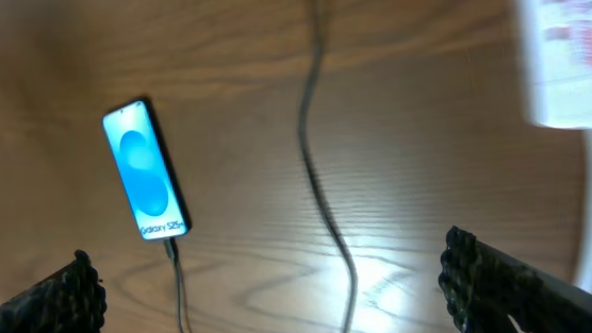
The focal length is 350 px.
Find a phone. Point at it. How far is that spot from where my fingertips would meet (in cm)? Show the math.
Where the fingertips would meet: at (258, 276), depth ≈ 9.5 cm
Phone: at (130, 122), depth ≈ 38.3 cm
Forward = object depth - fingertip depth = 38.3 - 9.5 = 28.8 cm
Right of the fingertips ≈ -14.2 cm
Down from the fingertips ≈ -6.4 cm
Total distance = √(forward² + right² + down²) = √(28.8² + (-14.2)² + (-6.4)²) = 32.7 cm
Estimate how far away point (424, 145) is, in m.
0.27
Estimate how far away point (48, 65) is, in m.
0.43
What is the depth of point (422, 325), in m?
0.30
